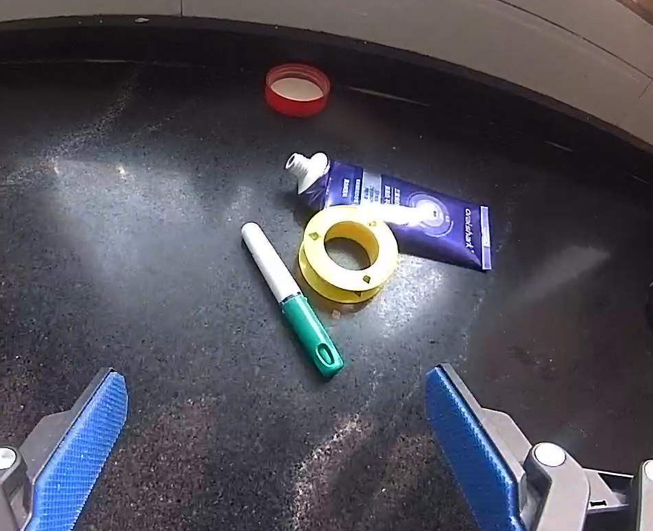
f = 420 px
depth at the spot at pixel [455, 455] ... 95 millimeters
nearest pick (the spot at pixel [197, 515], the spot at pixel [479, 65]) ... the spot at pixel [197, 515]
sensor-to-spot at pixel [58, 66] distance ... 298 millimeters
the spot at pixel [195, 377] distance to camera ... 208 millimeters
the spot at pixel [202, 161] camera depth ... 274 millimeters
